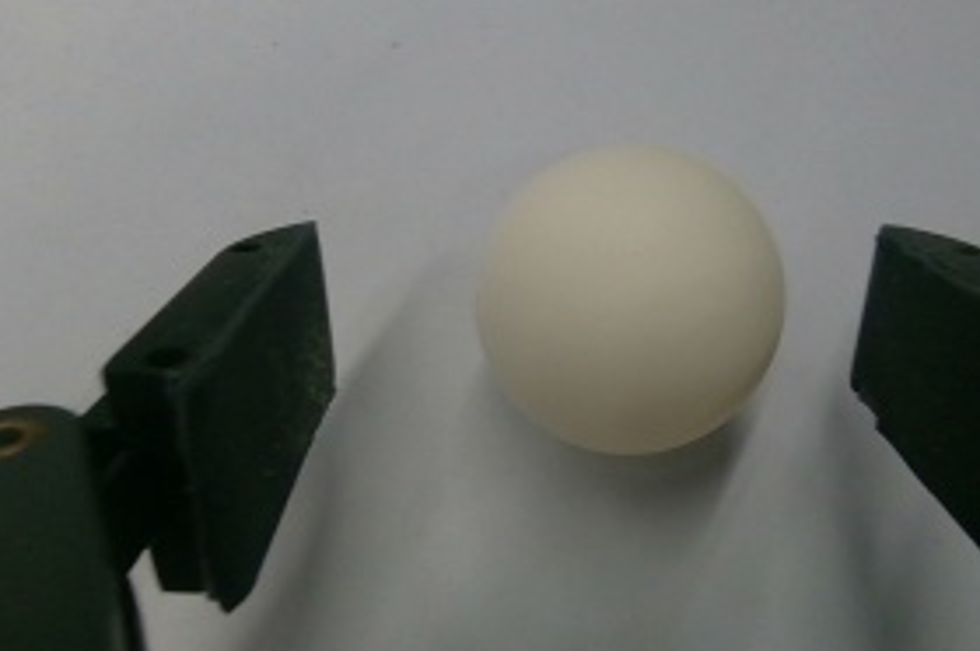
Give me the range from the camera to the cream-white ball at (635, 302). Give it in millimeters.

Looks like 83 millimeters.

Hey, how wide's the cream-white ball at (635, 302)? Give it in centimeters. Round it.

The cream-white ball at (635, 302): about 4 centimeters.

